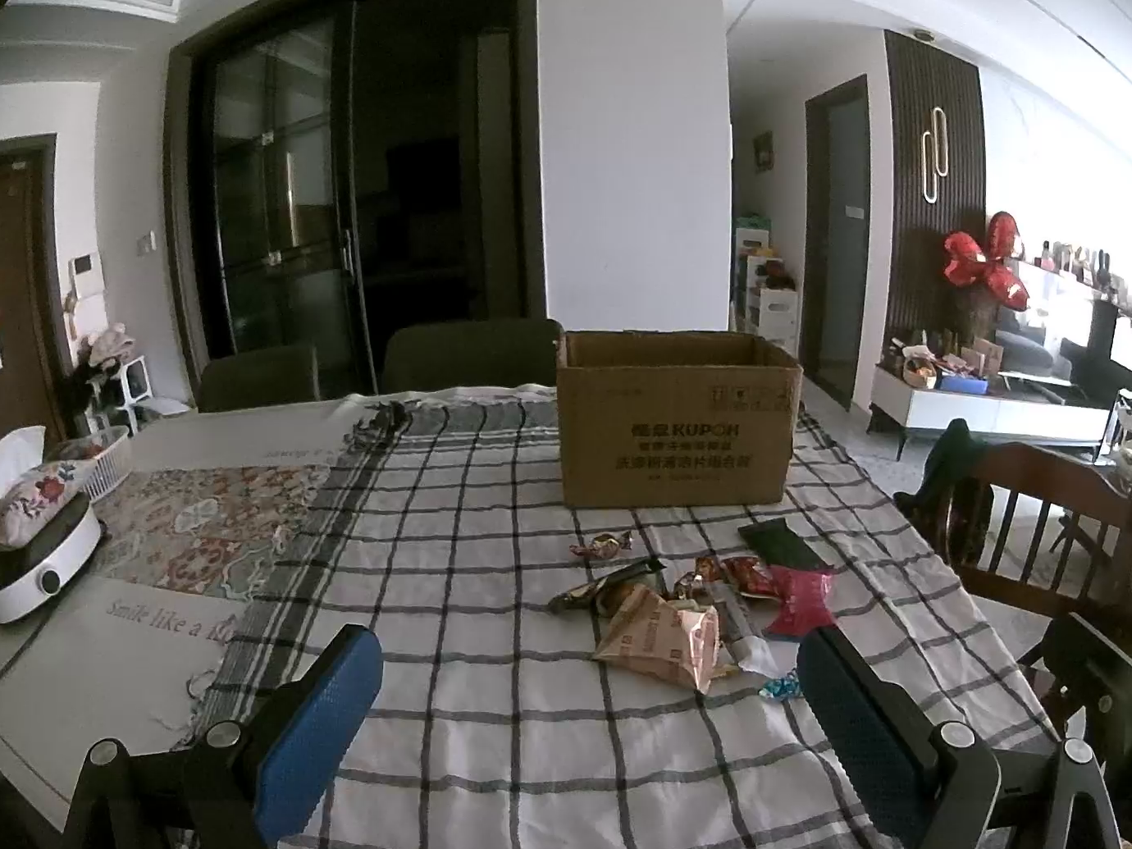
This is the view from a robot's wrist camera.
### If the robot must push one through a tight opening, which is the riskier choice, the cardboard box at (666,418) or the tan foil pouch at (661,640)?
the cardboard box

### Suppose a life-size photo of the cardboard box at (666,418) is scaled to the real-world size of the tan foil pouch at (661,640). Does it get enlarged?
no

